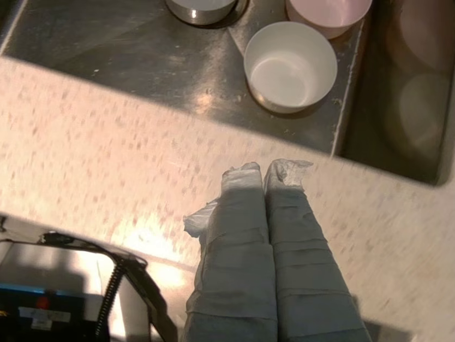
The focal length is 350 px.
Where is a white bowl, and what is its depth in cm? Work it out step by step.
Location: (289, 66)
Endpoints: (246, 78), (335, 54)
Apparent size = √((335 − 246)² + (78 − 54)²) = 92 px
Physical size ≈ 12.5 cm
Distance from the camera = focal length × physical size ÷ apparent size = 350 × 12.5 ÷ 92 = 47.6 cm
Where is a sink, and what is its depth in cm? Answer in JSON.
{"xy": [138, 60], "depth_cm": 49.4}
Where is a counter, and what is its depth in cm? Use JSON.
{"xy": [41, 137], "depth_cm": 22.5}
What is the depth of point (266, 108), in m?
0.486
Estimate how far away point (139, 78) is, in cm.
48.6
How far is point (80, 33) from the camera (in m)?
0.500
